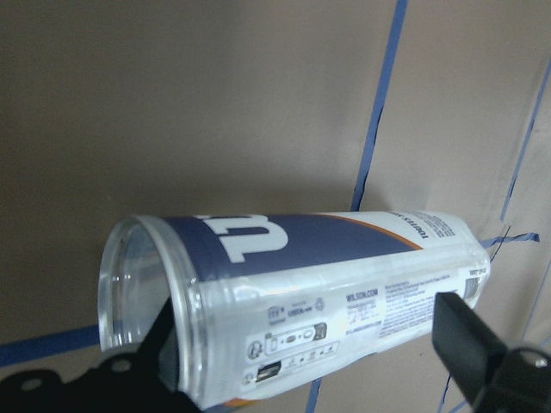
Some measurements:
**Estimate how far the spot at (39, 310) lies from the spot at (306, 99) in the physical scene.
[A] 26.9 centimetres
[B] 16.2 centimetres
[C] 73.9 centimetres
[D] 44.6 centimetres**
[B]

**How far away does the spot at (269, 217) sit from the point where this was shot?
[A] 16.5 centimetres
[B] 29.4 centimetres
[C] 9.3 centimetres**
[A]

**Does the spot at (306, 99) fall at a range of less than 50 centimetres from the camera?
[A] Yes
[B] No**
[A]

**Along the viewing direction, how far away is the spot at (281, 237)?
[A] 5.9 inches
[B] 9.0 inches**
[A]

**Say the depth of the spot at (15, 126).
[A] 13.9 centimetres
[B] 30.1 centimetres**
[A]

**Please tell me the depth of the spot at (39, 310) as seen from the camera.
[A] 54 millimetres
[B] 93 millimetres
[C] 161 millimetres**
[C]

